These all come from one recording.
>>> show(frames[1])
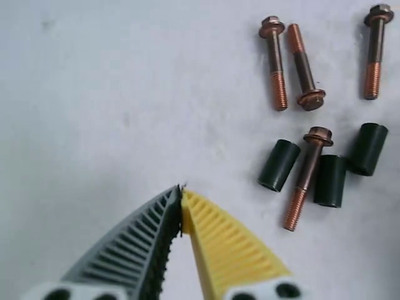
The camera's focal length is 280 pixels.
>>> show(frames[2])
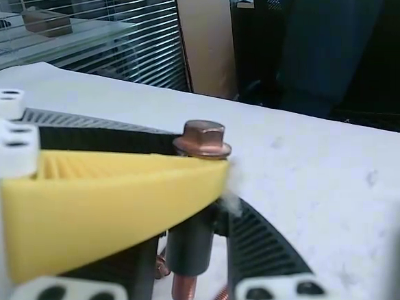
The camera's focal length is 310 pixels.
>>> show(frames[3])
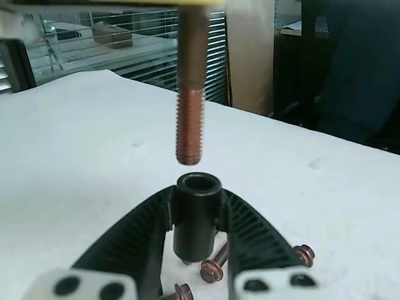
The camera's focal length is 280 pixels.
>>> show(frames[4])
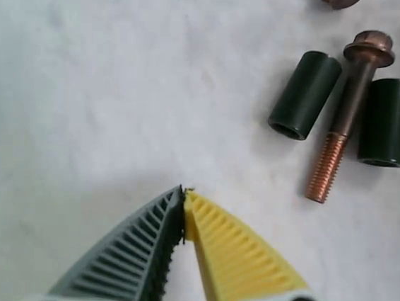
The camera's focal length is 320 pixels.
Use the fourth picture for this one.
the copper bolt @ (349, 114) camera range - 134 mm.
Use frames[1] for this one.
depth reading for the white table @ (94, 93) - 238 mm.
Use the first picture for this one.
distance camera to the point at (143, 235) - 96 mm.
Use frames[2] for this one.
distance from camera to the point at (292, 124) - 480 mm.
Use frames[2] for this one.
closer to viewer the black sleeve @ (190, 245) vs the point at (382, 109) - The black sleeve @ (190, 245).
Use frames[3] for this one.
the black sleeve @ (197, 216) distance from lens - 121 mm.
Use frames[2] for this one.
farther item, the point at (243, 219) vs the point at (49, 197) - The point at (243, 219).
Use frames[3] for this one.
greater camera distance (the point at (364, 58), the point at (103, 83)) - The point at (103, 83).
